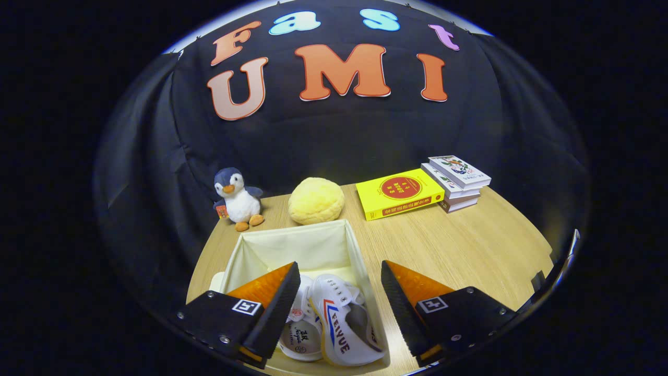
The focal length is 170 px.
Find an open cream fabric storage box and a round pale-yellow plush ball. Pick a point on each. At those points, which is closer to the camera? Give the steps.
Open cream fabric storage box: pixel (292, 245), depth ≈ 28.2 cm
Round pale-yellow plush ball: pixel (315, 201), depth ≈ 44.2 cm
Depths: 28.2 < 44.2
Answer: open cream fabric storage box
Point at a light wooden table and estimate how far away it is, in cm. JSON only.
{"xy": [460, 245], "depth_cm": 34.9}
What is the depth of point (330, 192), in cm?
46.4
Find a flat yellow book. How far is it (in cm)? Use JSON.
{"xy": [398, 193], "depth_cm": 50.5}
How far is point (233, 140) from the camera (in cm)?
63.0
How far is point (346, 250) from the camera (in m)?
0.304
